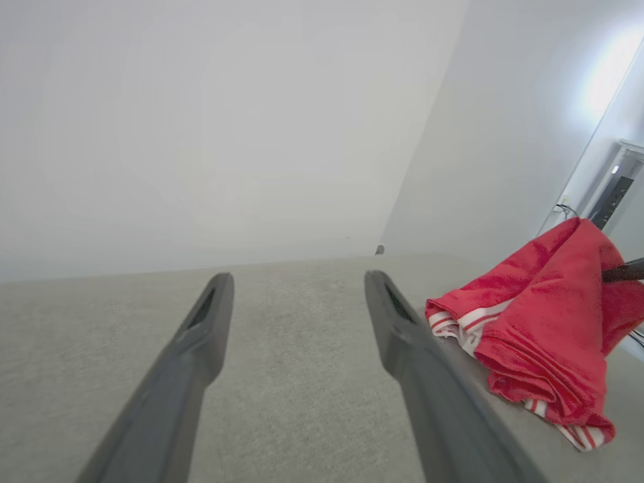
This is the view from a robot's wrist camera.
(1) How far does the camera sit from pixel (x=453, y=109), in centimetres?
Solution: 68.0 cm
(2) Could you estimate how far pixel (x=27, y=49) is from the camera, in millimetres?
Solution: 290 mm
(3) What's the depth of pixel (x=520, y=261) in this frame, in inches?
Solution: 14.8 in
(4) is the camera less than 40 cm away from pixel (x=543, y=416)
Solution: Yes
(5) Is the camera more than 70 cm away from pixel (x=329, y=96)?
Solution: No
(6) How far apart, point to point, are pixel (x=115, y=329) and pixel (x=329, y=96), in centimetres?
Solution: 42.8 cm
